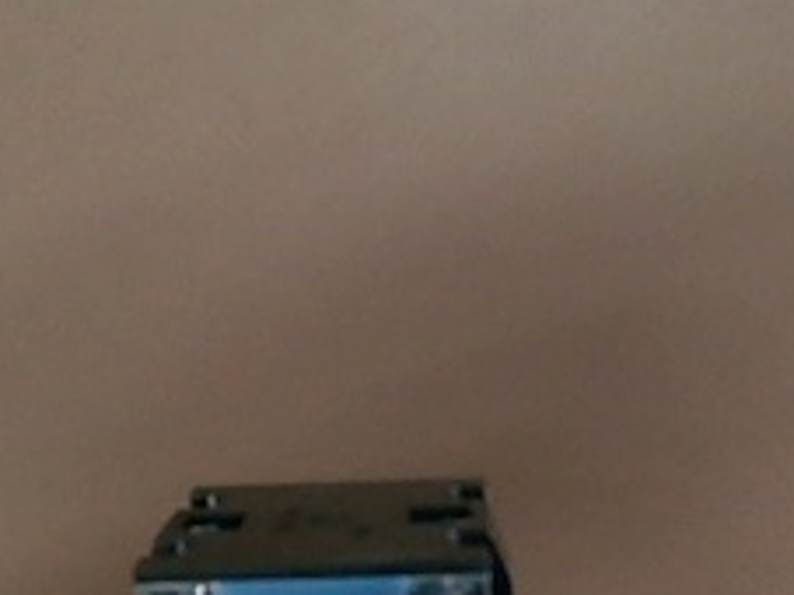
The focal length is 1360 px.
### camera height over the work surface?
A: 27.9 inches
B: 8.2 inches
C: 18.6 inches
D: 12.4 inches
C

